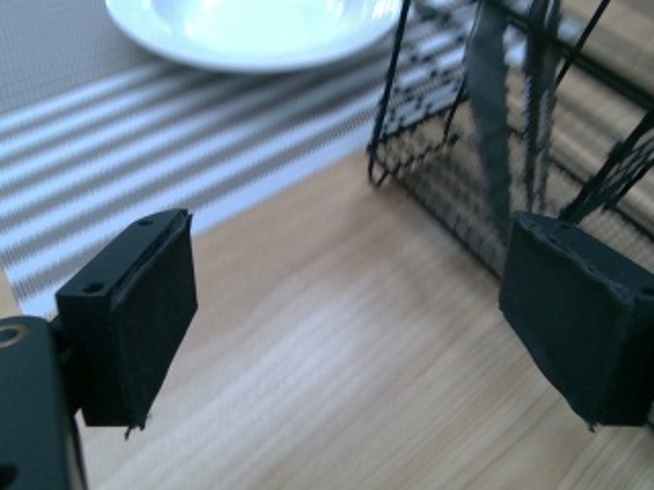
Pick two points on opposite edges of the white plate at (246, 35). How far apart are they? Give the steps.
Real span ≈ 15.3 cm
Edges: (131, 36), (379, 36)
Apparent span = 379 − 131 = 248 px
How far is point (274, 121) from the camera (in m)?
0.284
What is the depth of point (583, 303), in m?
0.079
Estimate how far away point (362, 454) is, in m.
0.180
